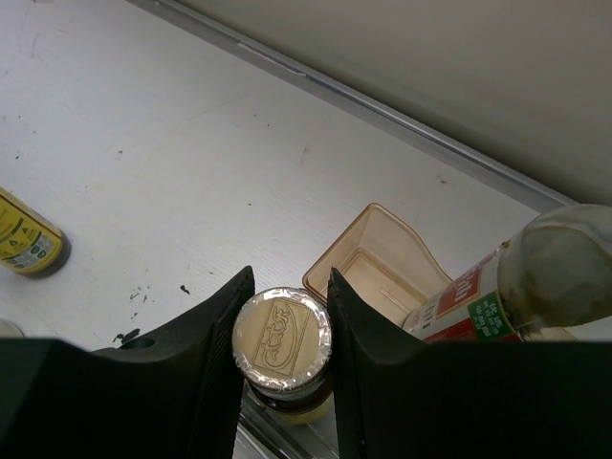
Would a 1.4 centimetres slot accommodate the brown embossed cap widthwise? Reply YES or NO.
=> NO
Distance of the brown embossed cap from the lens?
=> 10.1 centimetres
